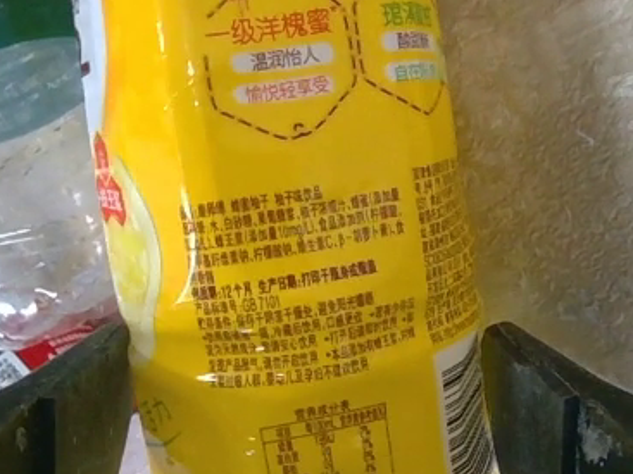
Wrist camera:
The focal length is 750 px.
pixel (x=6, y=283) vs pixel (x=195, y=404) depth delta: 6.1 cm.
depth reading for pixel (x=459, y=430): 12.7 cm.
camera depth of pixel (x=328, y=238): 11.7 cm.
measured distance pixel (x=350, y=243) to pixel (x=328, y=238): 0.4 cm.
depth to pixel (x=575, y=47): 13.2 cm.
